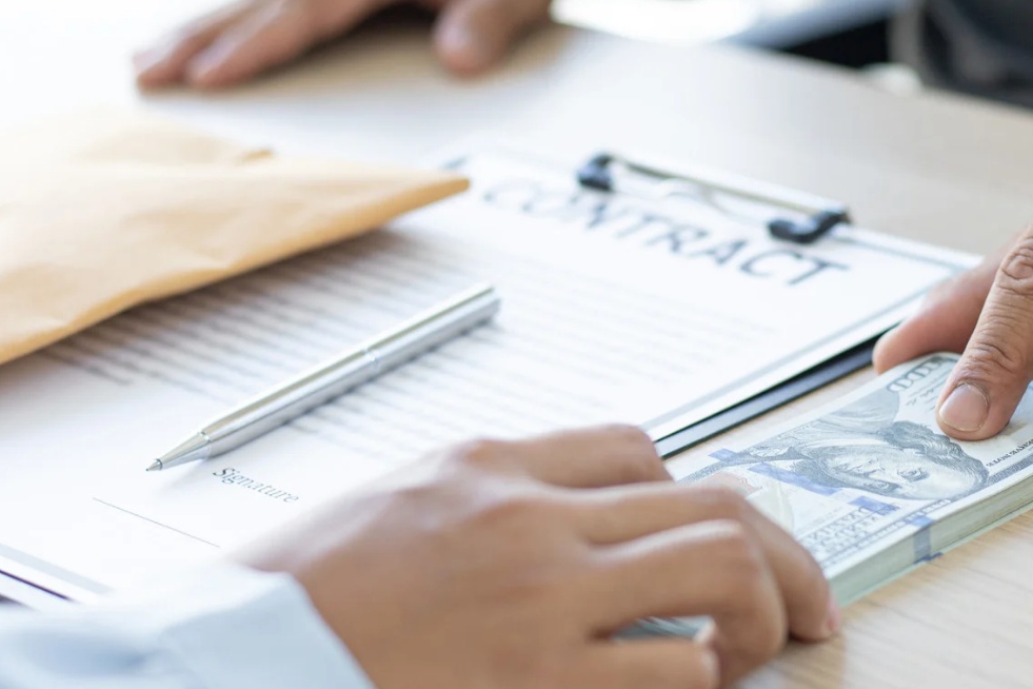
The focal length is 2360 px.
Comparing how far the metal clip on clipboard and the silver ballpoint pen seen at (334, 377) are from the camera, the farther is the metal clip on clipboard.
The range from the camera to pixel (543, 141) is 96.0 cm.
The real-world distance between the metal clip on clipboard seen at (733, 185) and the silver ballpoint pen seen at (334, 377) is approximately 20.1 cm.
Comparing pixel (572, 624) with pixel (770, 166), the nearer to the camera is pixel (572, 624).
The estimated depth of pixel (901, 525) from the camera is 68.4 cm.
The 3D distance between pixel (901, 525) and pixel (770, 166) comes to 26.5 cm.
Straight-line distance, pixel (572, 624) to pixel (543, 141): 35.9 cm.
